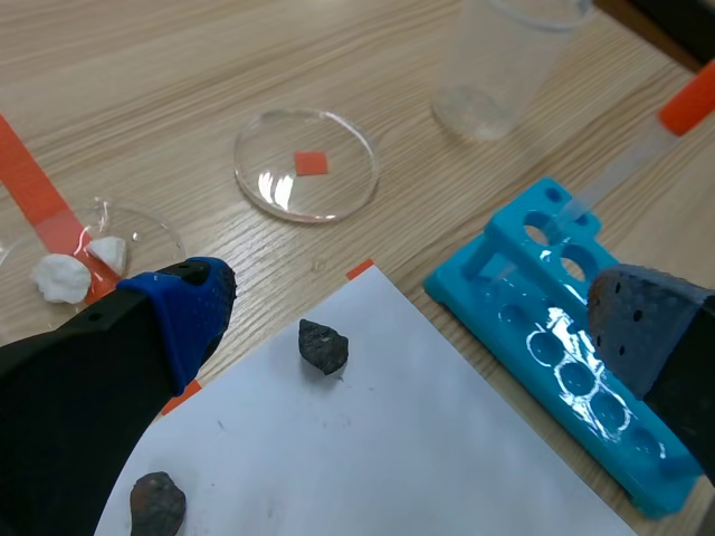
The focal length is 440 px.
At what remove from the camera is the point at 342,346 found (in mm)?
217

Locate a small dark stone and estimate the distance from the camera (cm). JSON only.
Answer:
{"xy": [322, 347], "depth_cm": 20.9}

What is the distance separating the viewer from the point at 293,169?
0.919 feet

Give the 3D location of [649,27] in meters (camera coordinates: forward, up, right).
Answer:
(0.610, 0.350, 0.404)

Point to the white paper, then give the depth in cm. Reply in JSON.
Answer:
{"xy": [369, 448], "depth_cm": 20.7}

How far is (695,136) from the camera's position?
0.384m

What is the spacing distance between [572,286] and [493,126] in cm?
17.3

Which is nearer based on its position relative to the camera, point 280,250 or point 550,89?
point 280,250

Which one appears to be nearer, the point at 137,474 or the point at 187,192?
the point at 137,474

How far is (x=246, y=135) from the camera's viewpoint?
11.30 inches

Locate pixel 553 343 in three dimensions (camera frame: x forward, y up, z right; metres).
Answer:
(0.237, -0.036, 0.104)

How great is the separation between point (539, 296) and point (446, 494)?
0.120 metres

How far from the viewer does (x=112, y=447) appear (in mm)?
76

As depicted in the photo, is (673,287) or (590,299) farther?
(590,299)

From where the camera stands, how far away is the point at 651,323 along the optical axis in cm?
8.8

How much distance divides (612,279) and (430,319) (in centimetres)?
14.9

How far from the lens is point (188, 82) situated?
0.987ft

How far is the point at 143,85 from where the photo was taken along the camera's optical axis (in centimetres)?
29.2

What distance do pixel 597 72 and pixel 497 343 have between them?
0.321 meters
